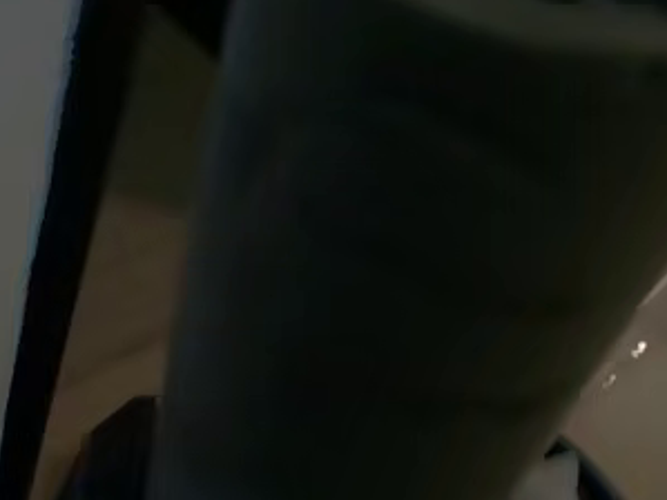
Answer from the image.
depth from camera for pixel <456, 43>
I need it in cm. 5.6
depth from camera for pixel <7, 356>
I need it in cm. 51.6
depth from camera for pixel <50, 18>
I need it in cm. 37.3
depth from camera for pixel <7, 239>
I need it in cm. 44.6
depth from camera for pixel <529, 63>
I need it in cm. 5.6
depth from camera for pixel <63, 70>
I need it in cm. 39.8
